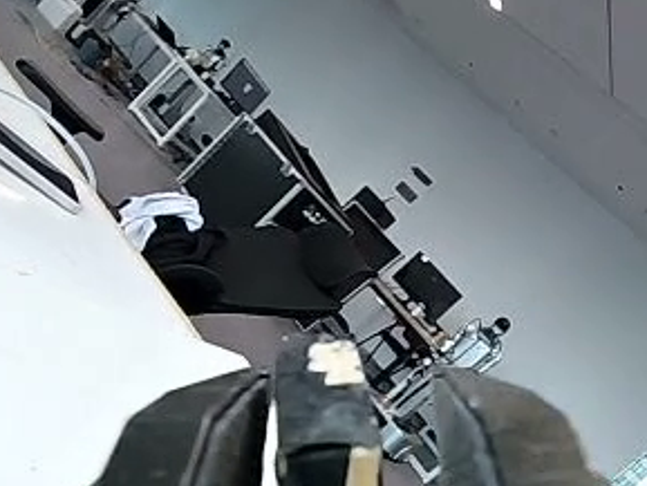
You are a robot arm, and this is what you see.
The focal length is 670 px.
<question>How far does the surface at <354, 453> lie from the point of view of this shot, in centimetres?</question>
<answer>7.5 cm</answer>
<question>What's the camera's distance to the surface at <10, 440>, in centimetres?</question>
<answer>34.8 cm</answer>
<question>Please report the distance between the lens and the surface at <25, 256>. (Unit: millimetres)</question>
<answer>553 mm</answer>
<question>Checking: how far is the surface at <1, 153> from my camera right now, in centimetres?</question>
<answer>68.2 cm</answer>
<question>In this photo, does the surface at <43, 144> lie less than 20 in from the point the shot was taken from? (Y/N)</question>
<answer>N</answer>
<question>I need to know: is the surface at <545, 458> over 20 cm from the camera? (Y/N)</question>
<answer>N</answer>
